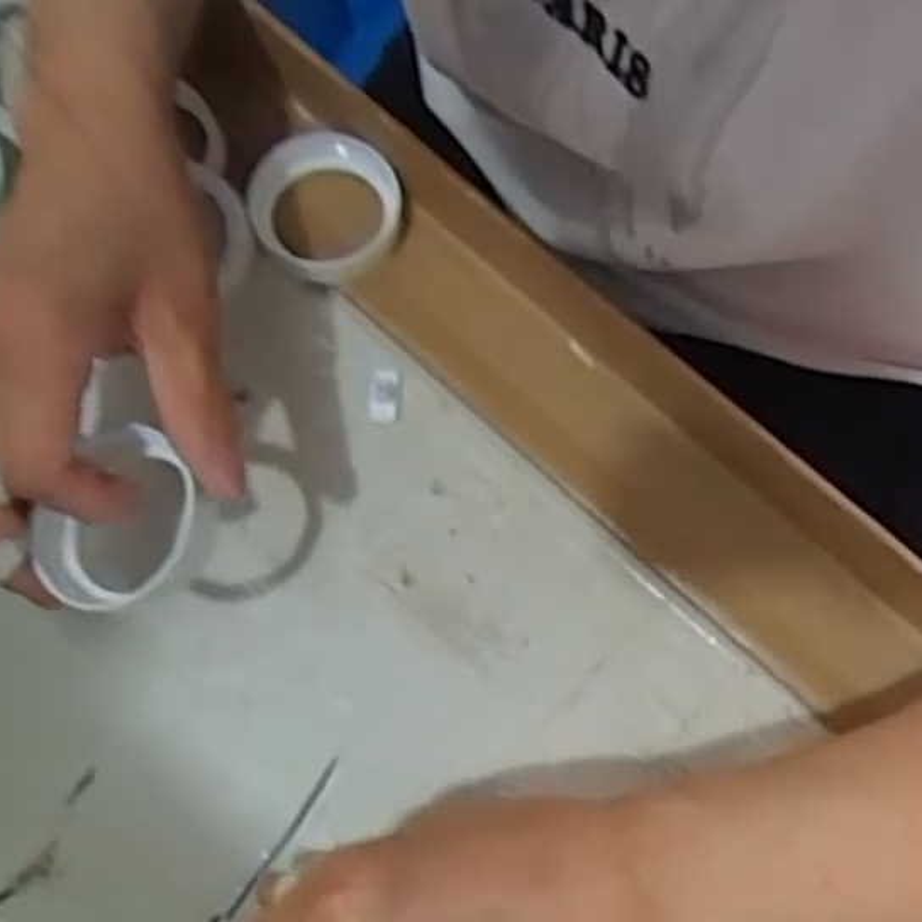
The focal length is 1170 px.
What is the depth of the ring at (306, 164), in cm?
43.1
